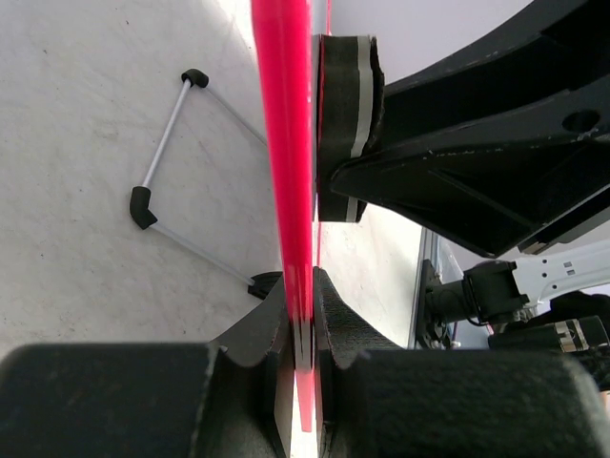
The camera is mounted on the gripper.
Of point (x=479, y=270) and point (x=155, y=330), the camera is farther from point (x=479, y=270).
The estimated depth of point (x=320, y=132) from the camera is 12.4 centimeters.
The actual distance between point (x=354, y=139) and point (x=277, y=291) is close to 5.6 centimeters.
From the camera's viewpoint, the closer of point (x=277, y=291) and point (x=62, y=84) is point (x=277, y=291).
Measured from the camera, point (x=354, y=139) is 12.5 centimeters away.
From the lens, point (x=588, y=321) is about 69.8 centimeters away.
